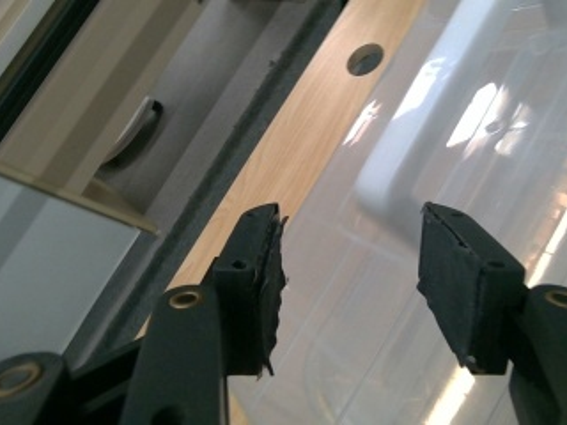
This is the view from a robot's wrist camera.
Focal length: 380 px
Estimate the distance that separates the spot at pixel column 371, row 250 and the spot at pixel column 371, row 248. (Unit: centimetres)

around 0.2 centimetres

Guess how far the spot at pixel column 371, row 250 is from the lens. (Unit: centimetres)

around 37.2 centimetres

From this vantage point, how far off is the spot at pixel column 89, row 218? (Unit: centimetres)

around 134.9 centimetres

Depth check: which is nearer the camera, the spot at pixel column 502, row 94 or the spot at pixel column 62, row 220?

the spot at pixel column 502, row 94

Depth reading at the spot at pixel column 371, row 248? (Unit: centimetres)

around 37.3 centimetres

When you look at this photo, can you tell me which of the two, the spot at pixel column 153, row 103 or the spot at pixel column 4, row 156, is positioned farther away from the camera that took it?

the spot at pixel column 153, row 103

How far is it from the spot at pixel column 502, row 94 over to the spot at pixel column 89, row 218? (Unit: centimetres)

around 132.7 centimetres

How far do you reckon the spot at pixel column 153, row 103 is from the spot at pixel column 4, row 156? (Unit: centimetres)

around 81.5 centimetres

